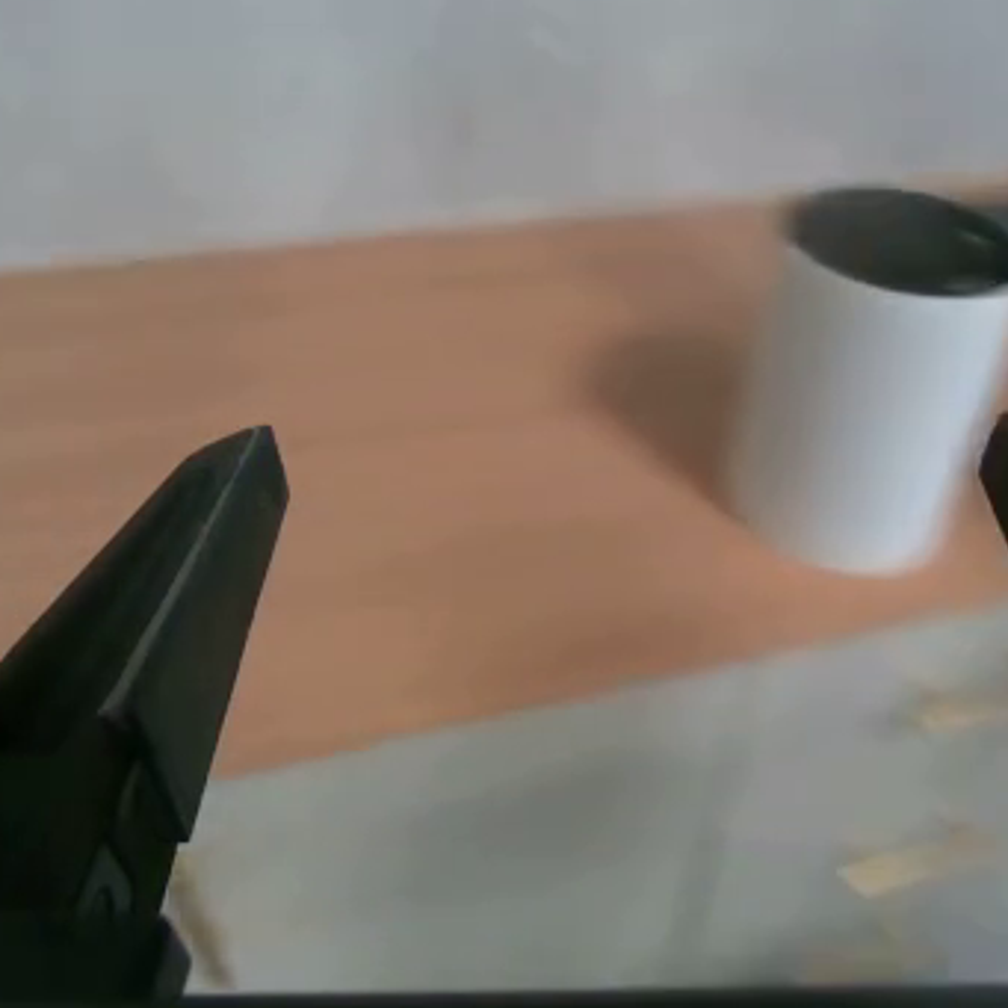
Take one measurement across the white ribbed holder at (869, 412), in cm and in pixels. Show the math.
Real size ≈ 22.4 cm
Opposite edges: (829, 565), (926, 196)
Size in pixels = √((926 - 829)² + (565 - 196)²) = 382 px
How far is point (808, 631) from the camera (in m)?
0.568
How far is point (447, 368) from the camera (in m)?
0.754
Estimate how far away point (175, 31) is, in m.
0.796
